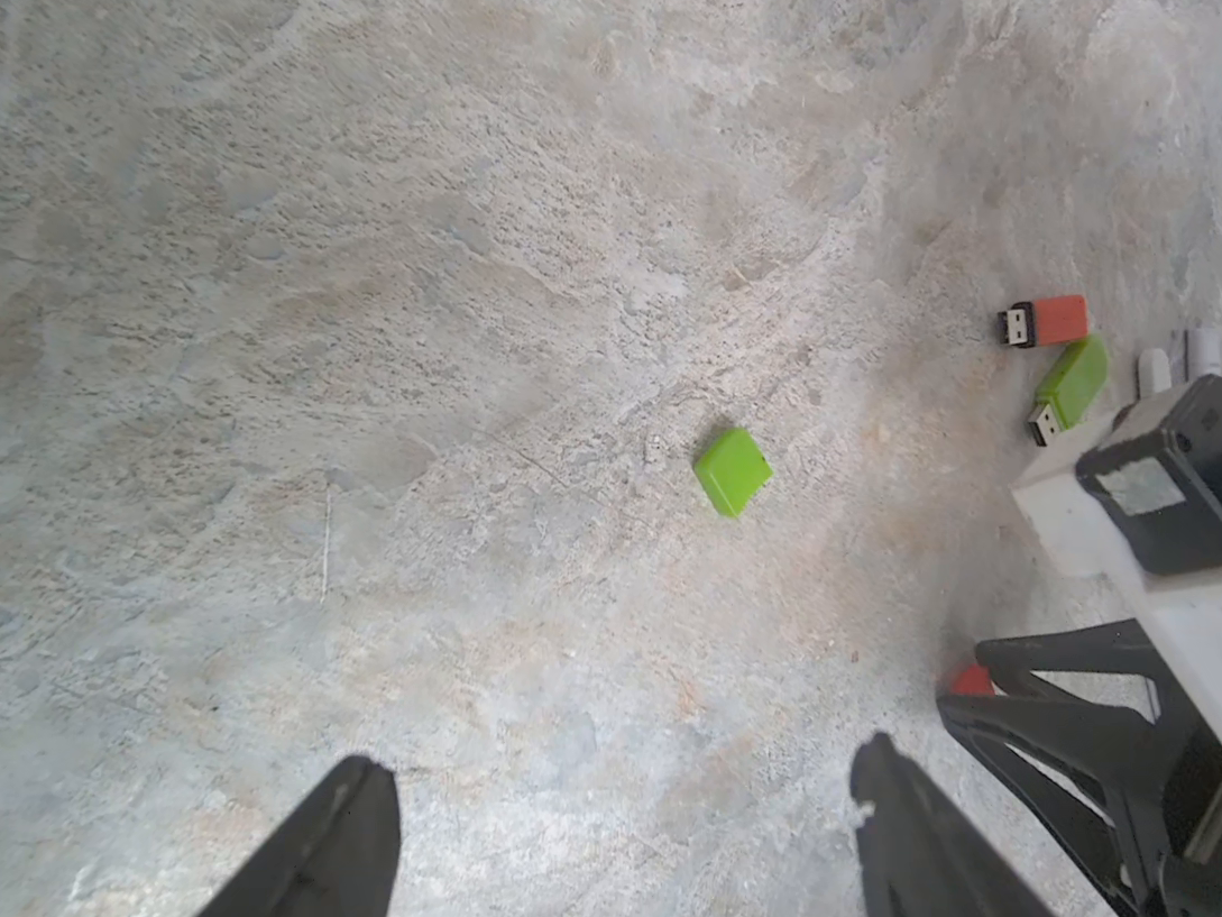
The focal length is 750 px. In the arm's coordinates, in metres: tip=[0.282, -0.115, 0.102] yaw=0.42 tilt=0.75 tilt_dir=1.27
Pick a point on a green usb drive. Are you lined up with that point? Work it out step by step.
Green usb drive: pixel (1068, 390)
Where the gripper would land, going straight down: (427, 620)
Offset right in the image ≈ 0.249 m
Offset up in the image ≈ 0.050 m
Image right, in the arm's axes = (cos(yaw), sin(yaw)) = (cos(0.42), sin(0.42)) = (0.913, 0.408)
Image up, in the arm's axes = (-sin(yaw), cos(yaw)) = (-0.408, 0.913)
Move = offset right × image right + offset up × image up = 0.249 × (0.913, 0.408) + 0.050 × (-0.408, 0.913) = (0.207, 0.147) m
Goal = tip + move = (0.282, -0.115) + (0.207, 0.147) = (0.489, 0.032) m
Length of the move = √(0.207² + 0.147²) = 0.254 m
Lined up (within 0.02 m)? 0.254 ≥ 0.02, so no
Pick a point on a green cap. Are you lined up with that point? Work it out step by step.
Green cap: pixel (734, 473)
Where the gripper would land, going straight down: (427, 620)
Offset right in the image ≈ 0.082 m
Offset up in the image ≈ 0.027 m
Image right, in the arm's axes = (cos(yaw), sin(yaw)) = (cos(0.42), sin(0.42)) = (0.913, 0.408)
Image up, in the arm's axes = (-sin(yaw), cos(yaw)) = (-0.408, 0.913)
Move = offset right × image right + offset up × image up = 0.082 × (0.913, 0.408) + 0.027 × (-0.408, 0.913) = (0.064, 0.058) m
Goal = tip + move = (0.282, -0.115) + (0.064, 0.058) = (0.346, -0.057) m
Length of the move = √(0.064² + 0.058²) = 0.086 m
Lined up (within 0.02 m)? 0.086 ≥ 0.02, so no
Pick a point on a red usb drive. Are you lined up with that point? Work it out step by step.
Red usb drive: pixel (1040, 324)
Where the gripper would land, going straight down: (427, 620)
Offset right in the image ≈ 0.232 m
Offset up in the image ≈ 0.073 m
Image right, in the arm's axes = (cos(yaw), sin(yaw)) = (cos(0.42), sin(0.42)) = (0.913, 0.408)
Image up, in the arm's axes = (-sin(yaw), cos(yaw)) = (-0.408, 0.913)
Move = offset right × image right + offset up × image up = 0.232 × (0.913, 0.408) + 0.073 × (-0.408, 0.913) = (0.182, 0.161) m
Goal = tip + move = (0.282, -0.115) + (0.182, 0.161) = (0.464, 0.046) m
Length of the move = √(0.182² + 0.161²) = 0.243 m
Lined up (within 0.02 m)? 0.243 ≥ 0.02, so no
